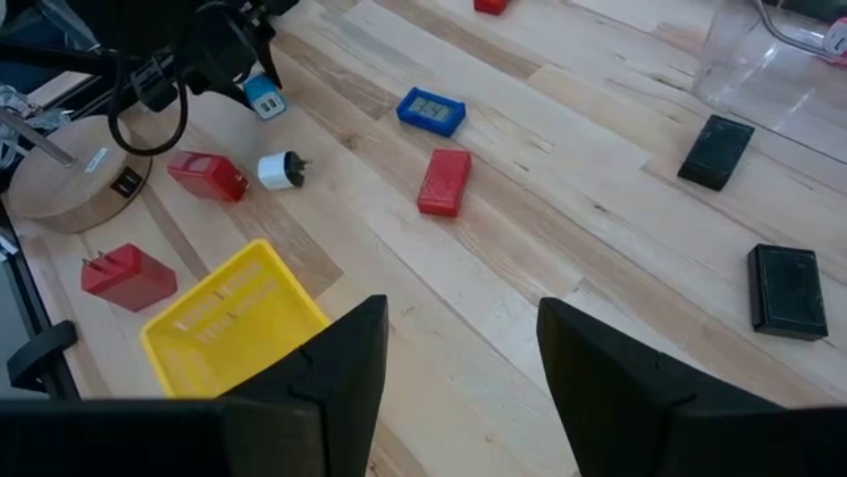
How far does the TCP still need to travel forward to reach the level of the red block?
302 millimeters
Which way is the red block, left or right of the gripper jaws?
Left
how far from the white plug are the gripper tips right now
346 millimeters
